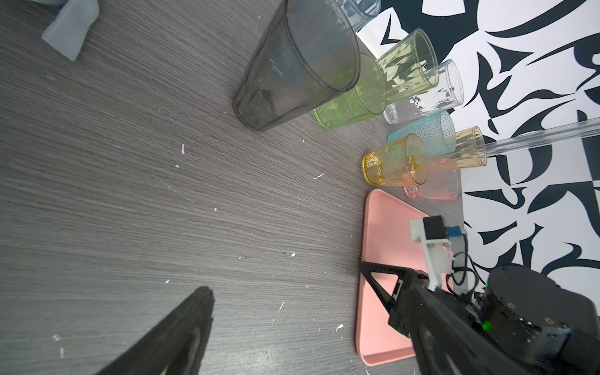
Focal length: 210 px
[INFO] the pink tray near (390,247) sideways distance from gripper (mm; positive means right): 171
